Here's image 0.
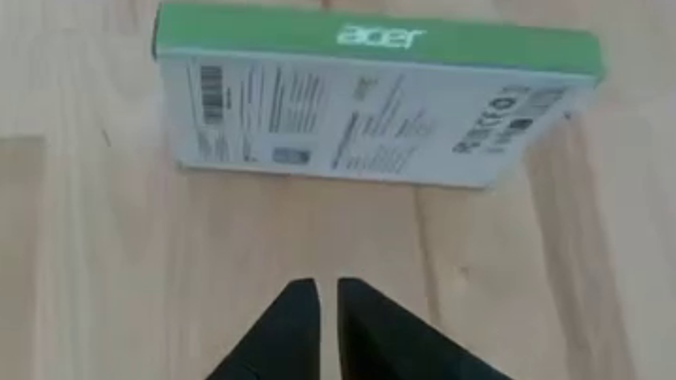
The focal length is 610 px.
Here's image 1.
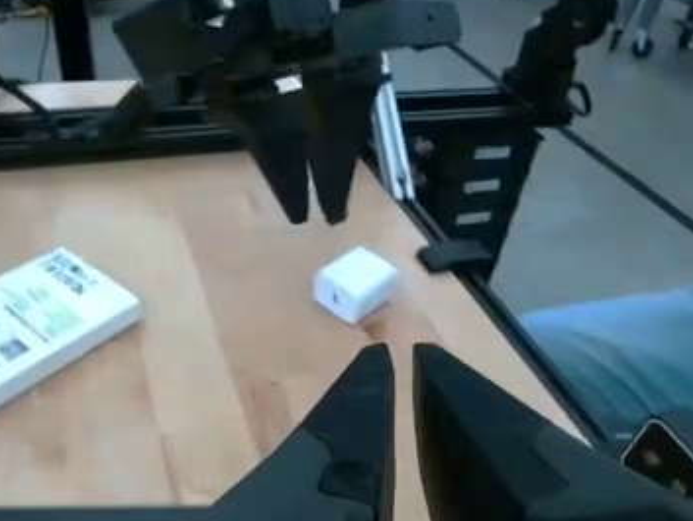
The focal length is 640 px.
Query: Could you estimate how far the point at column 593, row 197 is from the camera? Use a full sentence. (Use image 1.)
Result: The range from the camera to the point at column 593, row 197 is 2321 mm.
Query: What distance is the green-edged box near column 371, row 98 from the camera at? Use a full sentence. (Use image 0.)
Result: The green-edged box near column 371, row 98 is at a depth of 168 mm.
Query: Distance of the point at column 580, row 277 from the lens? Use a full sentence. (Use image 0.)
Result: The point at column 580, row 277 lies at roughly 229 mm from the camera.
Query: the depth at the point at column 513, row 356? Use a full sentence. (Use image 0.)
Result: The depth of the point at column 513, row 356 is 215 mm.
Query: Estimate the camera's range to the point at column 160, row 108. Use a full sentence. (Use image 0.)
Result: In camera coordinates, the point at column 160, row 108 has a depth of 225 mm.
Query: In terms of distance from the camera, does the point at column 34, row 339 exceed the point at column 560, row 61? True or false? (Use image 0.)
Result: true
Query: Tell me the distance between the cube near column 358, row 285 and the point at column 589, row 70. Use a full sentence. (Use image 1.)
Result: The vector from the cube near column 358, row 285 to the point at column 589, row 70 has a length of 3420 mm.
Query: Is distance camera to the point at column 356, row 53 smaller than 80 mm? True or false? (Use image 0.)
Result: false
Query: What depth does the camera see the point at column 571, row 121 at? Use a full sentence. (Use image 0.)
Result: Measured from the camera, the point at column 571, row 121 is 250 mm away.
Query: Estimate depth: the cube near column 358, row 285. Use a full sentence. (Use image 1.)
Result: The cube near column 358, row 285 appears at a camera distance of 412 mm.
